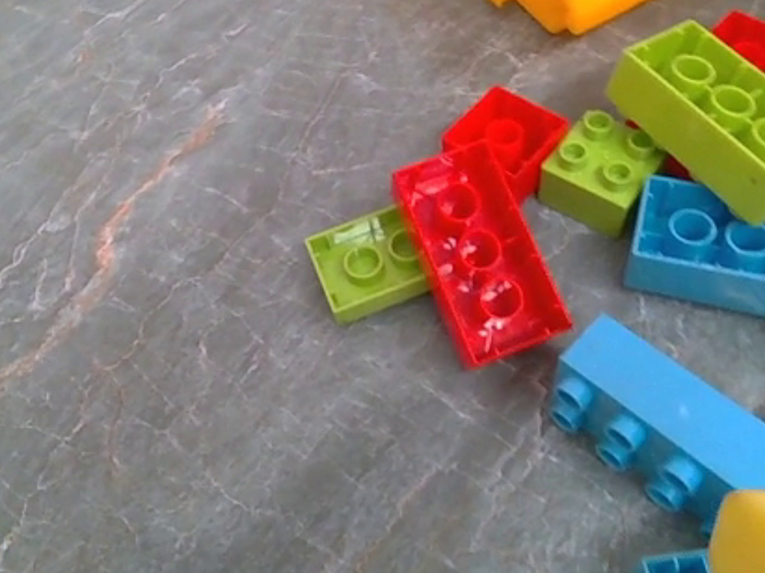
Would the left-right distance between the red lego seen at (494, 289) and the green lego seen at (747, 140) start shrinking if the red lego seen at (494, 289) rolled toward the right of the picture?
yes
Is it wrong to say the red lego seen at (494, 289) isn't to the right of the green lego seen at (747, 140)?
no
